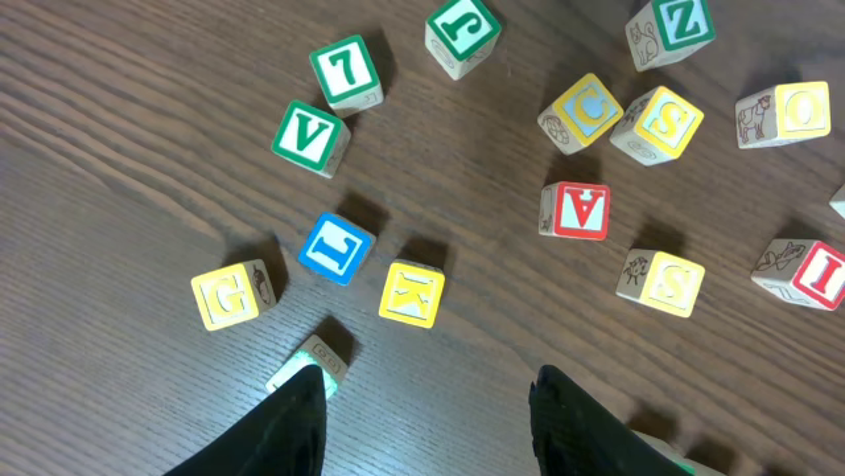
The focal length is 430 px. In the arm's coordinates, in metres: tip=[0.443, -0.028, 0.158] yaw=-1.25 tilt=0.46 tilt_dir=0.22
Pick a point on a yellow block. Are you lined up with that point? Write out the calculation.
Yellow block: at (415, 283)
Where the gripper would land: (411, 303)
Error right in the picture ≈ 0.002 m
Error up in the picture ≈ 0.010 m
Picture right, in the arm's axes = (cos(yaw), sin(yaw)) = (cos(-1.25), sin(-1.25)) = (0.315, -0.949)
Picture up, in the arm's axes = (-sin(yaw), cos(yaw)) = (0.949, 0.315)
Move = error right · picture right + error up · picture up = 0.002 · (0.315, -0.949) + 0.010 · (0.949, 0.315) = (0.010, 0.001) m
New position = tip + move = (0.443, -0.028) + (0.010, 0.001) = (0.453, -0.027) m
Length of the move = √(0.010² + 0.001²) = 0.010 m
Lined up (within 0.02 m)? 0.010 < 0.02, so yes
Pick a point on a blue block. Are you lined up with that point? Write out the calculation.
Blue block: at (338, 243)
Where the gripper would land: (411, 303)
Error right in the picture ≈ -0.038 m
Error up in the picture ≈ 0.031 m
Picture right, in the arm's axes = (cos(yaw), sin(yaw)) = (cos(-1.25), sin(-1.25)) = (0.315, -0.949)
Picture up, in the arm's axes = (-sin(yaw), cos(yaw)) = (0.949, 0.315)
Move = error right · picture right + error up · picture up = -0.038 · (0.315, -0.949) + 0.031 · (0.949, 0.315) = (0.017, 0.046) m
New position = tip + move = (0.443, -0.028) + (0.017, 0.046) = (0.460, 0.018) m
Length of the move = √(0.017² + 0.046²) = 0.049 m
Lined up (within 0.02 m)? 0.049 ≥ 0.02, so no
